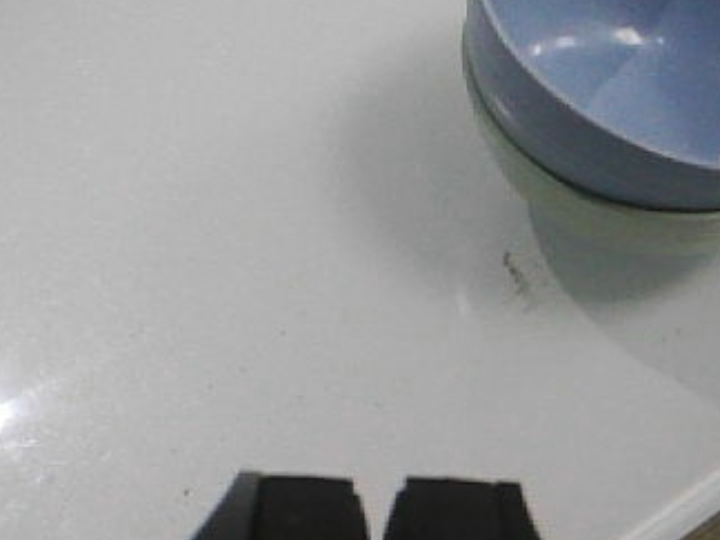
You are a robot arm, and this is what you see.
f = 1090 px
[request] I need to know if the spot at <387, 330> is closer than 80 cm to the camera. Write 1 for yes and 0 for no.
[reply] 1
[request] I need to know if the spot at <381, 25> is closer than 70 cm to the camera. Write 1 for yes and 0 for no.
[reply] 1
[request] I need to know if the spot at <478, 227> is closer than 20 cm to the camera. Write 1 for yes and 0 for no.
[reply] 0
